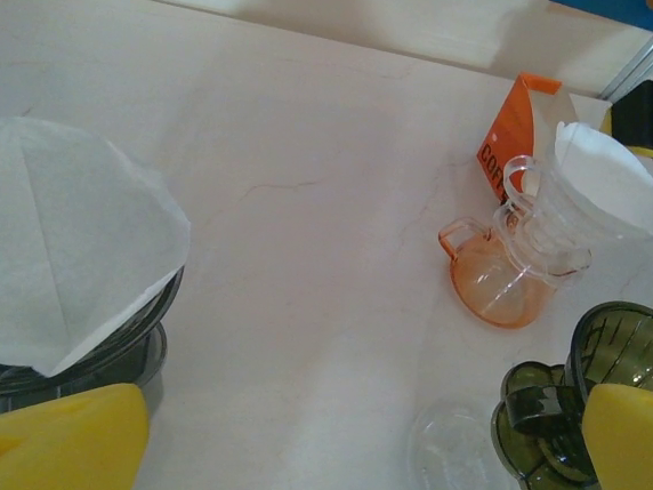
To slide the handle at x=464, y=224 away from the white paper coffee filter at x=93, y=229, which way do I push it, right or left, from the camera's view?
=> right
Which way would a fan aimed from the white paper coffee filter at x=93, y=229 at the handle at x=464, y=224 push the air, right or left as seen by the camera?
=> right
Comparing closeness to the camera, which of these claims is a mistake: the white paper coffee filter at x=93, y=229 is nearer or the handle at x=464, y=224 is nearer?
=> the handle is nearer
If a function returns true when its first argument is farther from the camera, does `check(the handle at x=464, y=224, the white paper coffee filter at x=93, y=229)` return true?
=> yes
